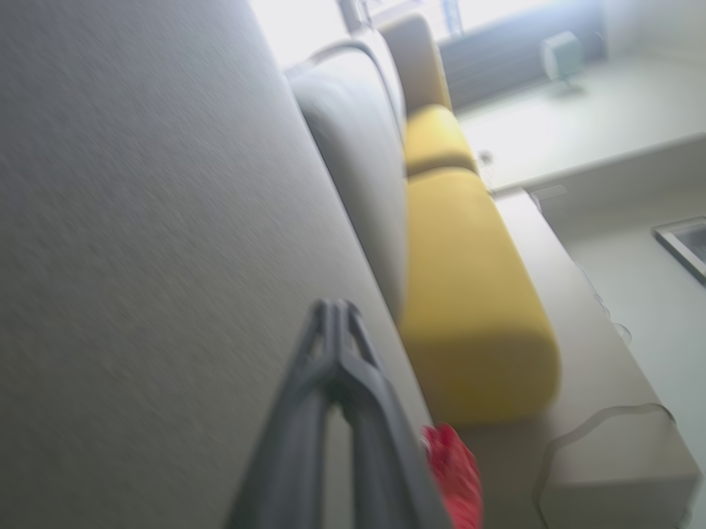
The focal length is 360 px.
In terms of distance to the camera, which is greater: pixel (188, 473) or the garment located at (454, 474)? The garment located at (454, 474)
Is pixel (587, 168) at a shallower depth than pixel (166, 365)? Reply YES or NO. NO
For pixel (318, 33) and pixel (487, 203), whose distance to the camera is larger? Pixel (318, 33)
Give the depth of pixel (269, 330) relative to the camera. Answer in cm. 24.5cm
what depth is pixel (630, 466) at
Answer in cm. 77.4cm
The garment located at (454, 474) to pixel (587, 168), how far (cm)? 192.1cm
